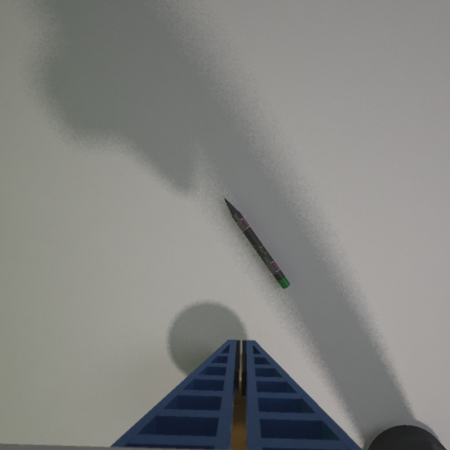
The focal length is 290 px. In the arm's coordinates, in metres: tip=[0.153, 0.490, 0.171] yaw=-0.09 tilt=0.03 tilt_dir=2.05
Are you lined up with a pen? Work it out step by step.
Pen: pixel (258, 246)
Spot straight below the gripper: (245, 290)
Offset right in the picture ~ 0.013 m
Offset up in the picture ~ 0.049 m
Picture right, in the arm's axes = (cos(yaw), sin(yaw)) = (cos(-0.09), sin(-0.09)) = (0.996, -0.090)
Picture up, in the arm's axes = (-sin(yaw), cos(yaw)) = (0.090, 0.996)
Move = offset right * picture right + offset up * picture up = 0.013 * (0.996, -0.090) + 0.049 * (0.090, 0.996) = (0.017, 0.048) m
Goal = tip + move = (0.153, 0.490) + (0.017, 0.048) = (0.170, 0.538) m
Distance to move = sqrt(0.017**2 + 0.048**2) = 0.051 m
Lined up (within 0.02 m)? 0.051 >= 0.02, so no
